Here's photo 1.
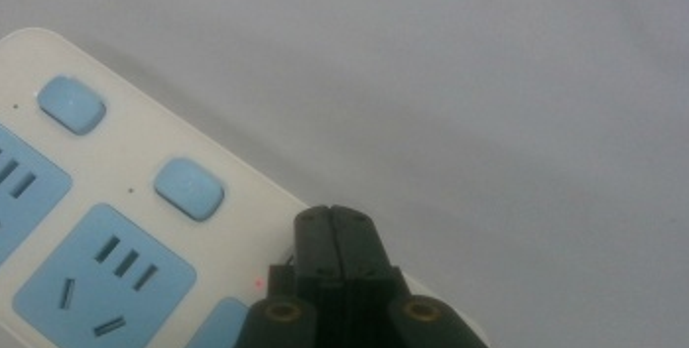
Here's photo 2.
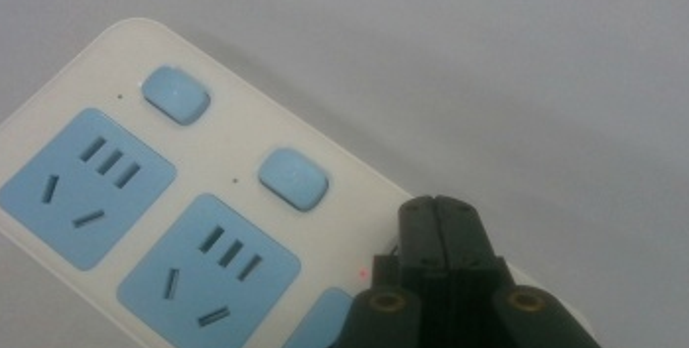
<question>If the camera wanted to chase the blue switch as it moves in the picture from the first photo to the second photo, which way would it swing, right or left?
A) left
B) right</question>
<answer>B</answer>
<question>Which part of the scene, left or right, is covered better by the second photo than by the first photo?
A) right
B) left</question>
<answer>B</answer>
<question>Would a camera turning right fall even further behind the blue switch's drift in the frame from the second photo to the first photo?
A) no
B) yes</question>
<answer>B</answer>
